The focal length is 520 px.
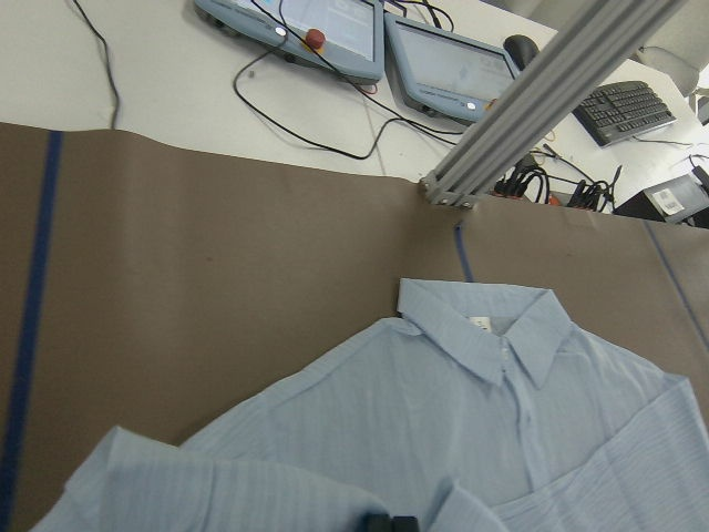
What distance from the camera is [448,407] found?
47.0cm

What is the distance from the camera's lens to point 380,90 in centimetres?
82.3

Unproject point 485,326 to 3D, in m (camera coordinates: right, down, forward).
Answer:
(0.137, 0.060, 0.542)

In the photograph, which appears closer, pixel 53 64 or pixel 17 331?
pixel 17 331

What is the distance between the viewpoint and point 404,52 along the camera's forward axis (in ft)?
2.76

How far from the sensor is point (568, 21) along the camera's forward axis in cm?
42.1

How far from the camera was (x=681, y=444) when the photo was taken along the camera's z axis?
0.61 m

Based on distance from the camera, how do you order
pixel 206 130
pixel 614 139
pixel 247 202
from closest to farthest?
pixel 247 202
pixel 206 130
pixel 614 139

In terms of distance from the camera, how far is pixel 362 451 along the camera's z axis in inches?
16.11

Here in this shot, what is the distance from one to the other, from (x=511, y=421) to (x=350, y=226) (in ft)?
0.81

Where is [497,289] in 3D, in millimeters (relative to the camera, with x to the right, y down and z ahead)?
(160, 23, 579)

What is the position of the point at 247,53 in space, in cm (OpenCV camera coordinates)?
(-14.9, -29.9, 71.5)

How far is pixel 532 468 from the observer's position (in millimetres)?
484

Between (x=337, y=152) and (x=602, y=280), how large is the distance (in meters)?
0.40

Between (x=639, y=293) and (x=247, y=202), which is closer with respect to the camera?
(x=247, y=202)

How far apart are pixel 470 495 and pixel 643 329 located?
0.40 metres

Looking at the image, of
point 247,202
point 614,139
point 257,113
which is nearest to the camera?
point 247,202

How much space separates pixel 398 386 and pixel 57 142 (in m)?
0.34

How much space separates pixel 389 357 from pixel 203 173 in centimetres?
23.3

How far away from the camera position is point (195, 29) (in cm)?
68.8

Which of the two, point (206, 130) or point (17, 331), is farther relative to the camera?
point (206, 130)

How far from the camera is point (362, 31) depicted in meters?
0.82

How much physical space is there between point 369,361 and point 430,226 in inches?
7.49
